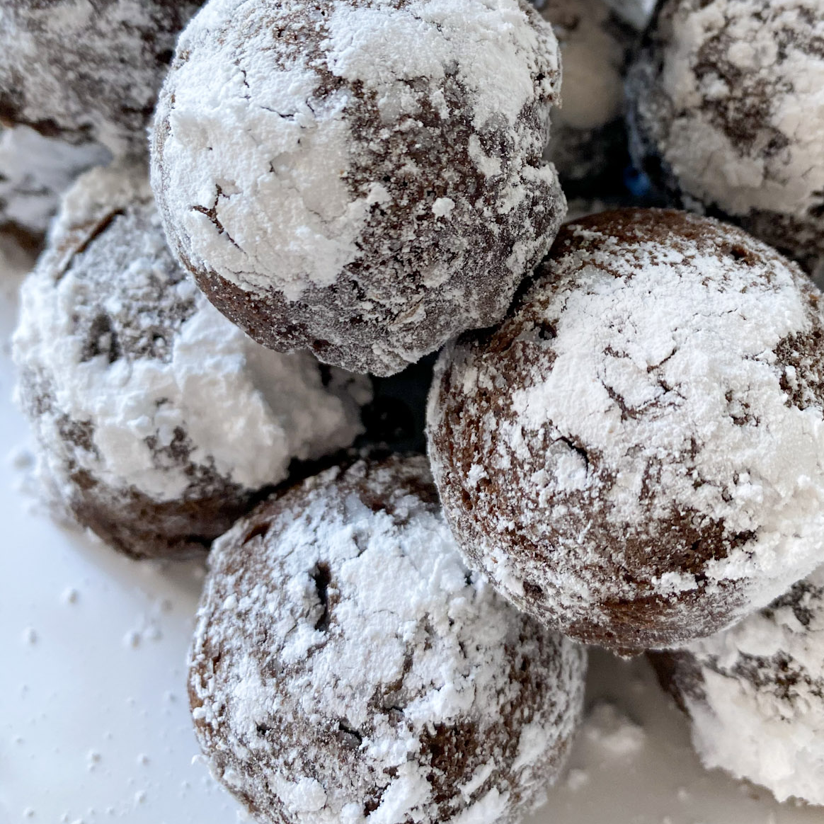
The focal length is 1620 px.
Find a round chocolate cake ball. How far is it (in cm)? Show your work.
Pixel: (650, 432)
Opposite edges: (489, 575), (815, 288)
Apparent span = sqrt((815 - 489)^2 + (575 - 288)^2) = 434 px
Real span: about 3.5 cm
Distance from the camera = focal length * real span / apparent span = 1620 * 3.5 / 434 = 13.1 cm
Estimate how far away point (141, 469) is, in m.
0.15
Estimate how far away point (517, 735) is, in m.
0.14
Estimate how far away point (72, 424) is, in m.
0.15
